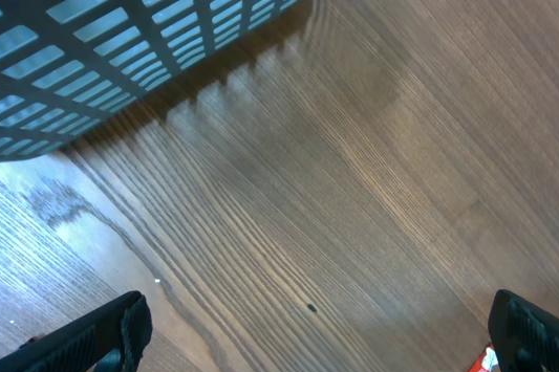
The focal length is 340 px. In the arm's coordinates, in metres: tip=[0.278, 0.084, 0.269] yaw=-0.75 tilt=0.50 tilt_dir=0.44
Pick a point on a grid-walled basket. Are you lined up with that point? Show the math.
Grid-walled basket: pixel (81, 53)
Going straight down, the gripper lands at: (267, 221)
Error right in the image ~ -0.109 m
Error up in the image ~ 0.105 m
Image right, in the arm's axes = (cos(yaw), sin(yaw)) = (cos(-0.75), sin(-0.75)) = (0.732, -0.682)
Image up, in the arm's axes = (-sin(yaw), cos(yaw)) = (0.682, 0.732)
Move = error right * image right + error up * image up = -0.109 * (0.732, -0.682) + 0.105 * (0.682, 0.732) = (-0.008, 0.151) m
Target = tip + move = (0.278, 0.084) + (-0.008, 0.151) = (0.270, 0.235) m
Distance to move = sqrt((-0.008)**2 + 0.151**2) = 0.151 m
Lined up (within 0.02 m)? 0.151 >= 0.02, so no
